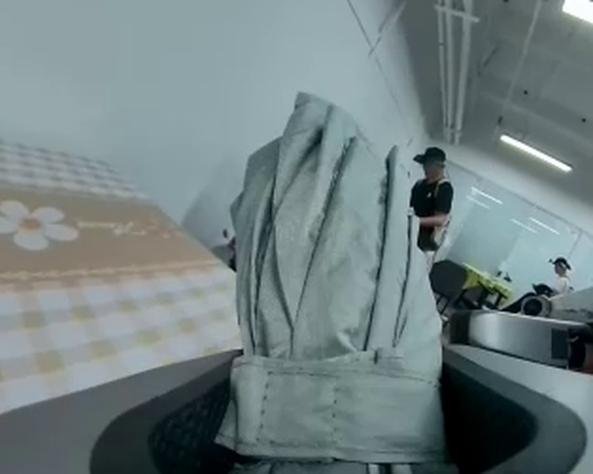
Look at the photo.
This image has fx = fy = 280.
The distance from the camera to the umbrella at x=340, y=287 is 0.096 m.
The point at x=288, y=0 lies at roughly 1.189 m from the camera.
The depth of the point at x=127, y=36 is 0.817 m.
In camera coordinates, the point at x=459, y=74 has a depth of 2.492 m.
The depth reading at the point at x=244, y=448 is 0.078 m.
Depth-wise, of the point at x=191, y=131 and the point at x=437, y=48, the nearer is the point at x=191, y=131.
